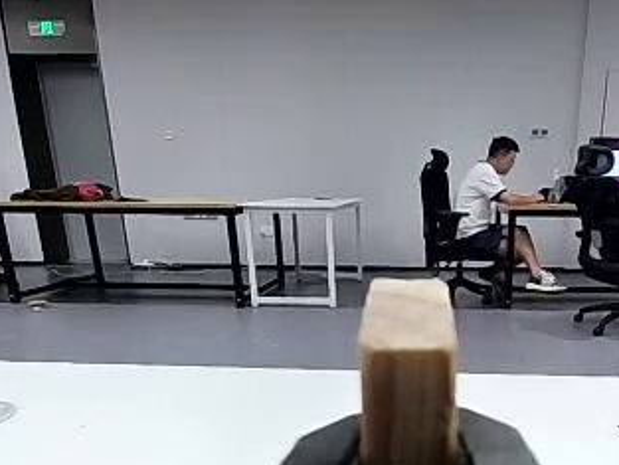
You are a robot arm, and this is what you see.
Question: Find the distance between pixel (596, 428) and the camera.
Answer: It's 15in away.

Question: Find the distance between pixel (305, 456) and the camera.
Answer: It's 3in away.

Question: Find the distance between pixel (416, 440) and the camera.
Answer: It's 3in away.

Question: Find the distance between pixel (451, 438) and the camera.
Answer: It's 3in away.

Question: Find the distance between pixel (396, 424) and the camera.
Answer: It's 3in away.

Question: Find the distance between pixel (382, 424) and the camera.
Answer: It's 3in away.

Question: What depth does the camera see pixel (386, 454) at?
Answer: Roughly 3in.

